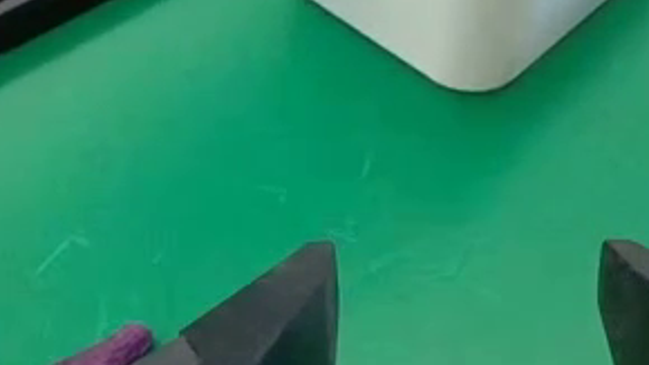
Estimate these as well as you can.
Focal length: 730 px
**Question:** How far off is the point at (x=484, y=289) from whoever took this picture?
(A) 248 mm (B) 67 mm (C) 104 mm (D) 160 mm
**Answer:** (A)

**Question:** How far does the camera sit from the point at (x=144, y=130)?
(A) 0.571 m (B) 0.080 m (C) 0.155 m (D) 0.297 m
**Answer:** (D)

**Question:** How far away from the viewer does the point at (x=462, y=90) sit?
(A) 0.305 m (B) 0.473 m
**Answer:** (A)

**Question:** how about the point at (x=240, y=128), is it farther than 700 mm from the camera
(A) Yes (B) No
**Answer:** (B)

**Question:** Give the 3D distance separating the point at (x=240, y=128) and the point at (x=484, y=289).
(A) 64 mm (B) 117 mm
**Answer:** (B)

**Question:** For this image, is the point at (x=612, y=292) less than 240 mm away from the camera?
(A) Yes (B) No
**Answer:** (A)

